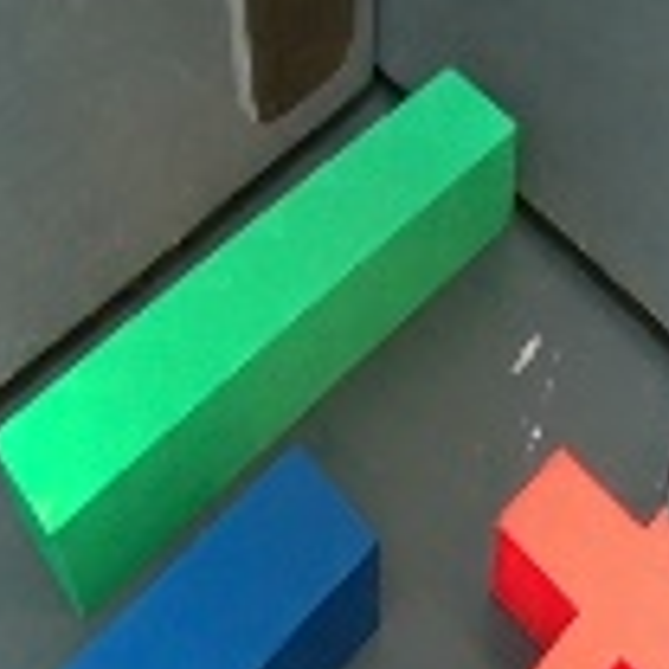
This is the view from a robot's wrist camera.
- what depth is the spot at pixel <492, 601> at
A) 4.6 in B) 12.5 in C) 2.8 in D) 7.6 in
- B) 12.5 in
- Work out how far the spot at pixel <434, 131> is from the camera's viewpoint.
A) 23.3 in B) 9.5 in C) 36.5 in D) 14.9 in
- D) 14.9 in
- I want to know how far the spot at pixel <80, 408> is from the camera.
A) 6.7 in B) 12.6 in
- B) 12.6 in
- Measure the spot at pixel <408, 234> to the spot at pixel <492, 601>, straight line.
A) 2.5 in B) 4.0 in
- B) 4.0 in
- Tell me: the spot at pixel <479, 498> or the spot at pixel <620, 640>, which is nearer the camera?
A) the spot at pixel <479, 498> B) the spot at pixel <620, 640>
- B) the spot at pixel <620, 640>
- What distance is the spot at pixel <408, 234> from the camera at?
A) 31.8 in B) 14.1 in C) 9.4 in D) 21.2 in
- B) 14.1 in
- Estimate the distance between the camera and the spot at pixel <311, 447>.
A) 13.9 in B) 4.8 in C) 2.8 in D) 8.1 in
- A) 13.9 in
